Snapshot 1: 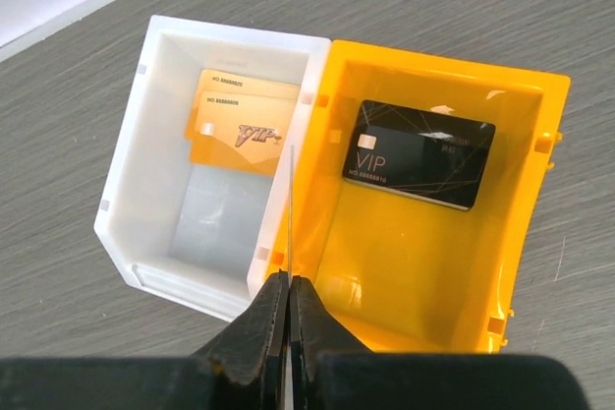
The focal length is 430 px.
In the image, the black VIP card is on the right.
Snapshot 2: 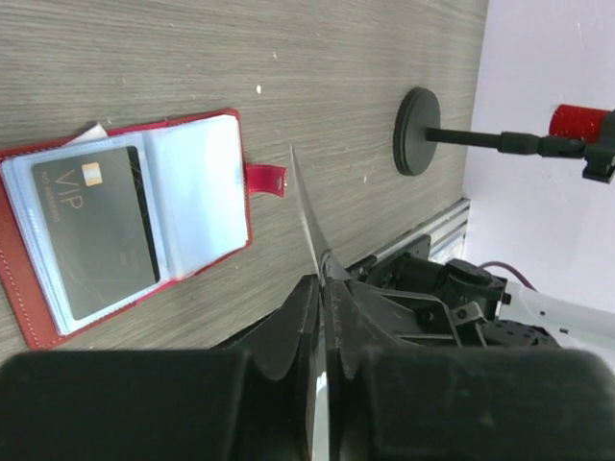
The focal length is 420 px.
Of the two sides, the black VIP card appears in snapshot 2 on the left.
